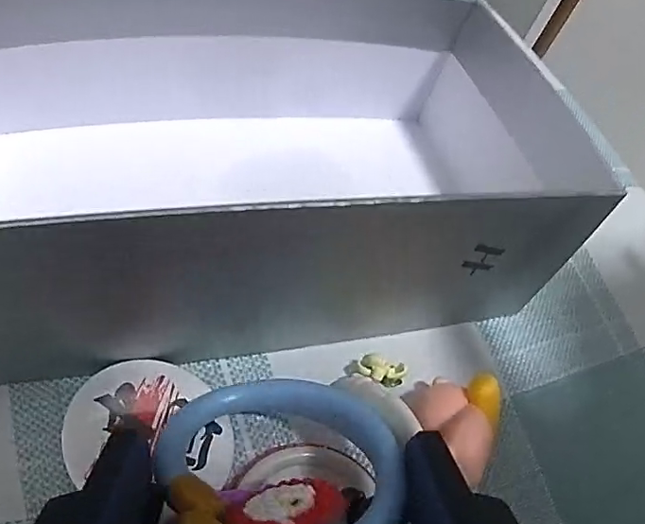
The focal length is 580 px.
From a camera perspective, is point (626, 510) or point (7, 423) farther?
point (626, 510)

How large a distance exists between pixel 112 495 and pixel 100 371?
0.060 meters

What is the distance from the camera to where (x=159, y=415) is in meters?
0.133

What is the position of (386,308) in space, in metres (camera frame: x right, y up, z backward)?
(0.017, -0.013, -0.158)

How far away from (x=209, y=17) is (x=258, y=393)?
120mm

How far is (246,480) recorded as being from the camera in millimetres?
133

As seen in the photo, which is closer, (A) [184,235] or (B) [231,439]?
(A) [184,235]

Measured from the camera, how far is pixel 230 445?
13.8 cm

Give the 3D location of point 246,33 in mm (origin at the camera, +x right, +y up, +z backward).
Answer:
(-24, 76, -182)

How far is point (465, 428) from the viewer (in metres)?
0.137

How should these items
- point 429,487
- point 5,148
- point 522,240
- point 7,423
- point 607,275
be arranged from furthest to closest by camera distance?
point 607,275
point 5,148
point 522,240
point 7,423
point 429,487

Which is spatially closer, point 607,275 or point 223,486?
point 223,486

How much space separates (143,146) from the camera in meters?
0.190

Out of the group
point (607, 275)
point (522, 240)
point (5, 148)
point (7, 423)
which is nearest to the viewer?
point (7, 423)

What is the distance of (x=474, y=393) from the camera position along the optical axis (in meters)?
0.148

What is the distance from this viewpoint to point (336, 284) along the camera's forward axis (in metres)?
0.138

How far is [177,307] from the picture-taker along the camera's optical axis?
0.415 feet

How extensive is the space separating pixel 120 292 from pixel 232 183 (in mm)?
83

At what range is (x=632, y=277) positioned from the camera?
22.7 centimetres

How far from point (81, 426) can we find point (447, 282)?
0.332 ft

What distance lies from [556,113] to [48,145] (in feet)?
0.544

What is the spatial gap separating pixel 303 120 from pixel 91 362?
124mm

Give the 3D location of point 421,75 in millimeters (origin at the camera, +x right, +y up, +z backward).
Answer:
(39, 73, -218)
